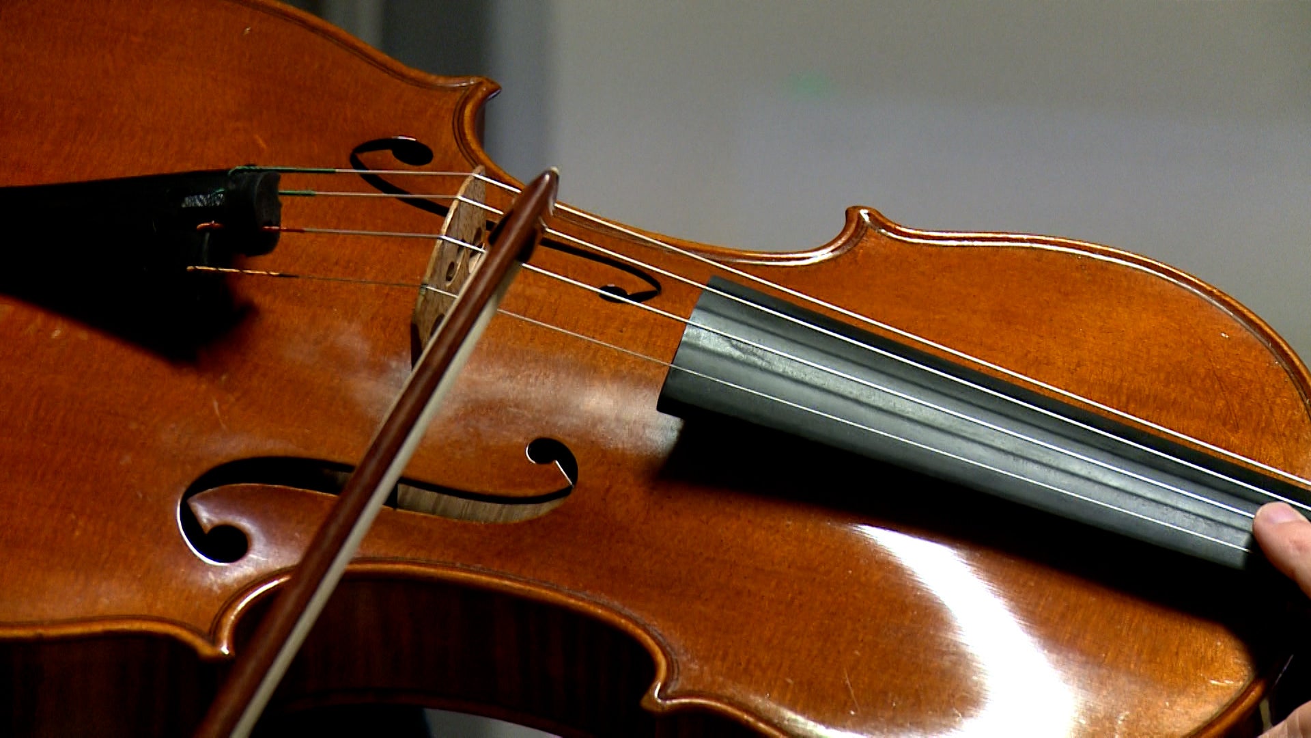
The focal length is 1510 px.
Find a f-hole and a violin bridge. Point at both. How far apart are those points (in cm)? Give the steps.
F-hole: at (399, 497), depth ≈ 27.0 cm
Violin bridge: at (450, 260), depth ≈ 27.4 cm
Offset in the image plane ≈ 4.3 cm
Depth offset = 27.4 − 27.0 = 0.4 cm
Straight-line distance = √(offset in the image plane² + depth offset²) = √(4.3² + 0.4²) = 4.3 cm
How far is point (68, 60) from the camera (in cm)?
31.3
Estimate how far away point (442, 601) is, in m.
0.264
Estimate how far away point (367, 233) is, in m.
0.296
